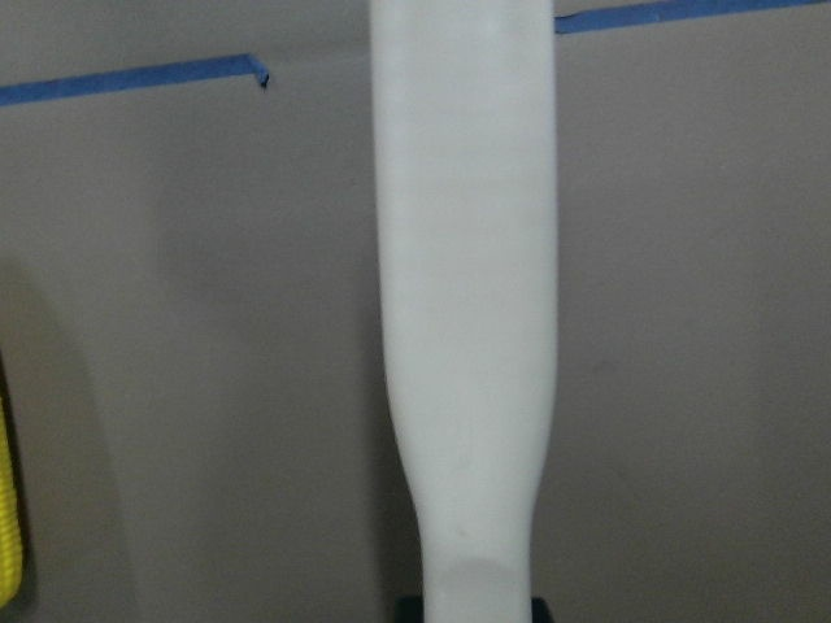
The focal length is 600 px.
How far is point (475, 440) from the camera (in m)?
0.11
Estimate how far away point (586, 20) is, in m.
0.30
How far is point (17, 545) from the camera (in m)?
0.30
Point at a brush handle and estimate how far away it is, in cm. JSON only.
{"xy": [462, 68], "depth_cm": 10.7}
